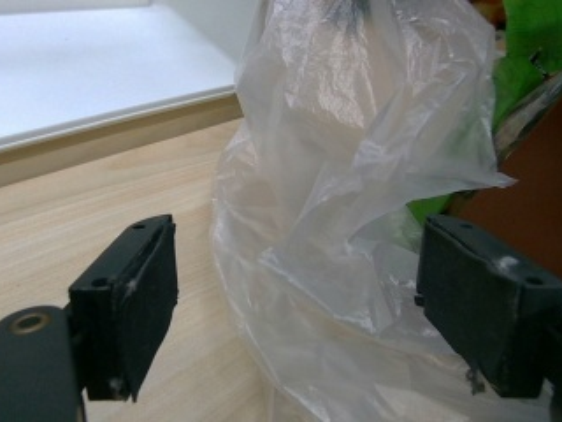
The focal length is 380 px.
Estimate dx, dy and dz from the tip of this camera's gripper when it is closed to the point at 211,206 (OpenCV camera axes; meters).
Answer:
(-0.049, -0.010, 0.122)

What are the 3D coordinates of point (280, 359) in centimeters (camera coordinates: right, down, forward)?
(-0.1, 6.9, 17.6)

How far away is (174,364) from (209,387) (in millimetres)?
19

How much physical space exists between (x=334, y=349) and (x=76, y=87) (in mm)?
257

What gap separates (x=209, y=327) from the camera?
0.183 meters

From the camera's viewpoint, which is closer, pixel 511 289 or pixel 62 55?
pixel 511 289

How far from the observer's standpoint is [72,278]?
18.2 centimetres

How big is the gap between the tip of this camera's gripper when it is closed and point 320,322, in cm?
8.6

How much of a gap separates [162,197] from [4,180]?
0.088 metres

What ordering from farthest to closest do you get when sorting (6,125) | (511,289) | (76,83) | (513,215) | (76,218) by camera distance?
(76,83)
(6,125)
(76,218)
(513,215)
(511,289)

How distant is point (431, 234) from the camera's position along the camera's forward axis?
0.086 meters

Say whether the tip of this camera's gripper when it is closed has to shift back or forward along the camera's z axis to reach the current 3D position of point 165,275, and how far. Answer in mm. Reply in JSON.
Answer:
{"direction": "back", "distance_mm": 20}

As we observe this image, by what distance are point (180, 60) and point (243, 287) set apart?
237mm

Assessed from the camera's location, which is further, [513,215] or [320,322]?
[320,322]

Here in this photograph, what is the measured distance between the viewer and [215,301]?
193 mm

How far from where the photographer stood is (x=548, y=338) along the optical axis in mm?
63

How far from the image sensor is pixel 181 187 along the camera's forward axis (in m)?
0.241

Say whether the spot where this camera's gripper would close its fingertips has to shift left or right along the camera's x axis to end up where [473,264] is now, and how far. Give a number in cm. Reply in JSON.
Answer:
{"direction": "right", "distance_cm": 3.1}

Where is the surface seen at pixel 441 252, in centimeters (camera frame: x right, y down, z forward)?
(3.4, 0.9, 8.3)

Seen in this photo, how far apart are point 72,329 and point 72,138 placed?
21.5cm

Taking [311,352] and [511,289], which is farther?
[311,352]

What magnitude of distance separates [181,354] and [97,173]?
0.415ft

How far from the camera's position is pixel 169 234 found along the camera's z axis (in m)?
0.097

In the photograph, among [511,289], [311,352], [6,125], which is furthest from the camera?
[6,125]

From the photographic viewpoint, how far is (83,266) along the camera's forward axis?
0.616 ft

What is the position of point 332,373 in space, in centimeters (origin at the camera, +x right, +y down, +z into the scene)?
(2.4, 7.5, 17.6)

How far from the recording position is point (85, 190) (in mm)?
219
